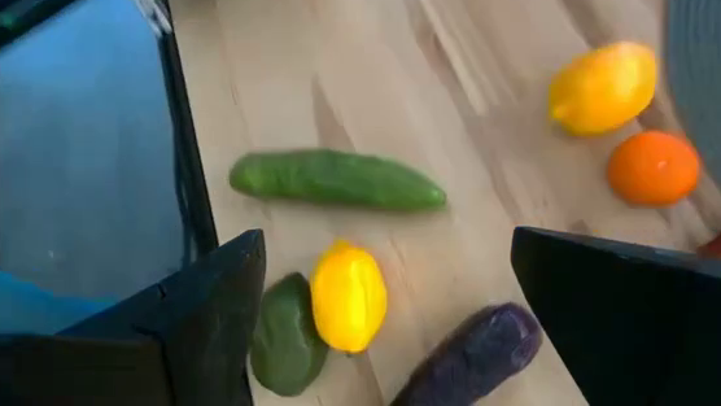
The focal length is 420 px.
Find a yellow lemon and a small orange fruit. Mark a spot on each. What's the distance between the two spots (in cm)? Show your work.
Yellow lemon: at (601, 92), depth ≈ 23.8 cm
Small orange fruit: at (652, 161), depth ≈ 23.5 cm
Difference in the image plane ≈ 4.8 cm
Depth difference = 23.8 − 23.5 = 0.3 cm
Distance = √(difference in the image plane² + depth difference²) = √(4.8² + 0.3²) = 4.8 cm
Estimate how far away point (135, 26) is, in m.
0.450
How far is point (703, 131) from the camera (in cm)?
25.6
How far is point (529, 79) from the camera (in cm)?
29.8
